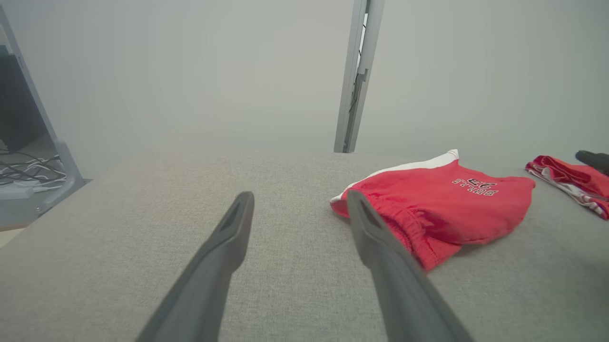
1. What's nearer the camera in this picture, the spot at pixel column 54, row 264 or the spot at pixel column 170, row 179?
the spot at pixel column 54, row 264
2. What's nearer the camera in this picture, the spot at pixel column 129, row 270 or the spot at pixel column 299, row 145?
the spot at pixel column 129, row 270
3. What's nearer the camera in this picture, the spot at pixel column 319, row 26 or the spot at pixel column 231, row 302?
the spot at pixel column 231, row 302
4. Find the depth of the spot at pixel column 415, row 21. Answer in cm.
59.1 centimetres
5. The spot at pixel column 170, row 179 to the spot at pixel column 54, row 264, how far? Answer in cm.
16.6 centimetres
